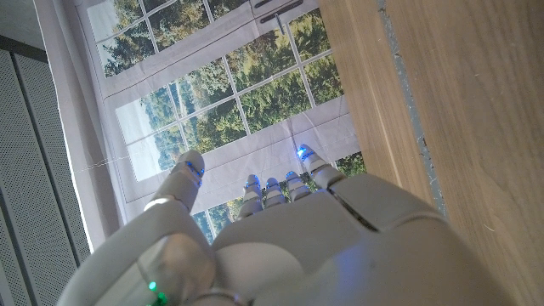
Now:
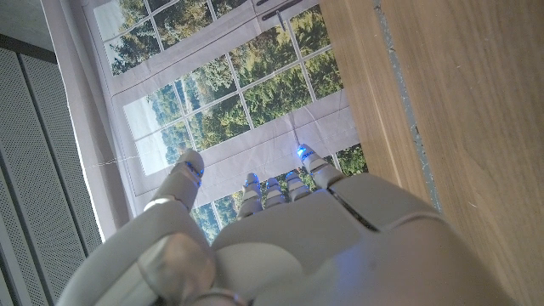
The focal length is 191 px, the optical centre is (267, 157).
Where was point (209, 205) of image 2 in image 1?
[203, 213]
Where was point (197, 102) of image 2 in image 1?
[192, 106]
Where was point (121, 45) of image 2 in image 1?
[114, 46]
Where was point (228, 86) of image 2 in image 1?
[224, 90]
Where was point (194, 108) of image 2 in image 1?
[188, 112]
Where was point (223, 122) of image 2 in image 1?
[218, 127]
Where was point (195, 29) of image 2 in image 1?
[191, 31]
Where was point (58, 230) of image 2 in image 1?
[48, 236]
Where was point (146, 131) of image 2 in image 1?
[139, 135]
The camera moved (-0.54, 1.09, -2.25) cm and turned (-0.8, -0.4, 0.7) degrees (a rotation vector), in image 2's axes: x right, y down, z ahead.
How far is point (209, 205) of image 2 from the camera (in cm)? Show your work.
In image 1: (203, 213)
Lens distortion: small
Corrected for the turn = (203, 213) rotated by (0.8, 0.4, -0.7) degrees = (205, 211)
Parallax in y = 211 - 205 = 6 px, too small to triangulate
Depth by eye ≈ 60.1 cm
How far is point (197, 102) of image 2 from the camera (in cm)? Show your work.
In image 1: (192, 106)
Lens distortion: small
Corrected for the turn = (192, 106) rotated by (0.8, 0.4, -0.7) degrees = (193, 104)
Parallax in x = 193 - 197 = -4 px, too small to triangulate
Depth by eye ≈ 60.2 cm
